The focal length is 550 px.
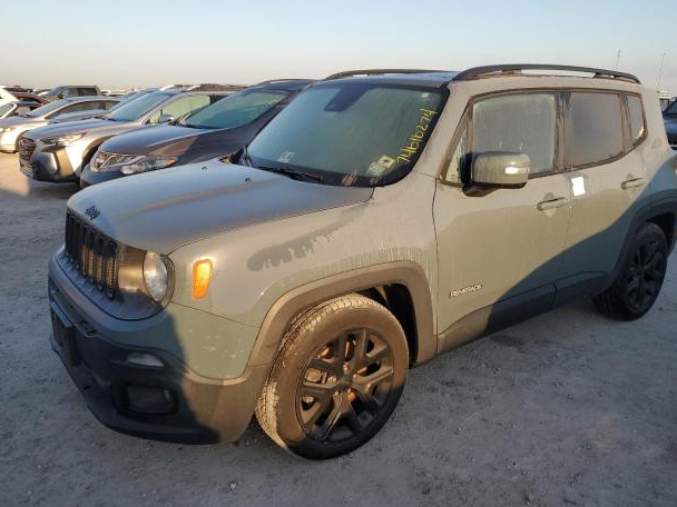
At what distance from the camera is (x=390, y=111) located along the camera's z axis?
10.1 ft

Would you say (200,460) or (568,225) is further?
(568,225)

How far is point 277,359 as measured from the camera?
2366mm

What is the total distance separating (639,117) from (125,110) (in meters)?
8.42

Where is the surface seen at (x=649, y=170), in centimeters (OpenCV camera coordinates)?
(221, -59, 393)

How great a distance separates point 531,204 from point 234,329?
73.8 inches

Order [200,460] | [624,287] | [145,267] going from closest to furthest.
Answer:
1. [145,267]
2. [200,460]
3. [624,287]

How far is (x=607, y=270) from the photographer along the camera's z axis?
3845 mm

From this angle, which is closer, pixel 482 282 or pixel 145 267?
pixel 145 267

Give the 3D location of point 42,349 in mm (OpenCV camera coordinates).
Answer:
(-1957, 638, 3691)

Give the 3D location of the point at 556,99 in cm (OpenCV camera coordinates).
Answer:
(132, -94, 336)

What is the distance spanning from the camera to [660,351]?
386 cm

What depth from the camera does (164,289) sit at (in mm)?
2191

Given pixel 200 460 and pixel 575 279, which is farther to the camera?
pixel 575 279

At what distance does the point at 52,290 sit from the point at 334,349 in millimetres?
1464

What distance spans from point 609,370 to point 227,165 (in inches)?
109

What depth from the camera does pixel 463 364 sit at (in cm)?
364

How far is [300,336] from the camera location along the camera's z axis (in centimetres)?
236

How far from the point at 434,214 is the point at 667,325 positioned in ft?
8.98

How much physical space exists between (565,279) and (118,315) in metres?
2.66

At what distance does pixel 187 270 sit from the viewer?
6.99 feet

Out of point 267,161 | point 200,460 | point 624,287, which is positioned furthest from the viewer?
point 624,287

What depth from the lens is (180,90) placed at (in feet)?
31.5
